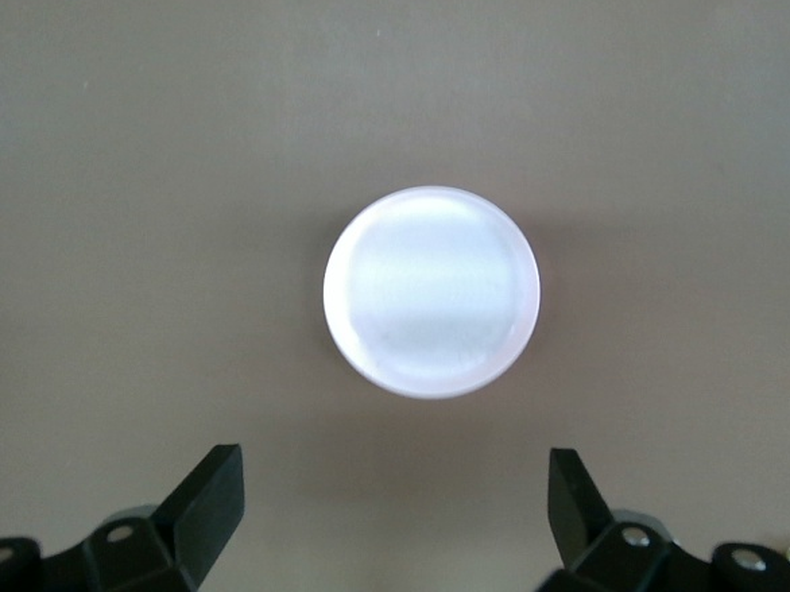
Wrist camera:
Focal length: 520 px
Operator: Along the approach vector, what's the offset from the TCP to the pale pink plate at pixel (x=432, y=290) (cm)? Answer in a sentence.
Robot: Only counting the approach direction, the pale pink plate at pixel (x=432, y=290) is forward of the fingertip plane by 30.1 centimetres.
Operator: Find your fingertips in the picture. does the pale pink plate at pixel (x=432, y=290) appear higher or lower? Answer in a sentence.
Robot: In the picture, the pale pink plate at pixel (x=432, y=290) appears higher than the fingertips.
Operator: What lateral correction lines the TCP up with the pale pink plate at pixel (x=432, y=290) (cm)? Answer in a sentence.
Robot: The side offset from the fingertips to the pale pink plate at pixel (x=432, y=290) works out to 1.1 centimetres to the right.
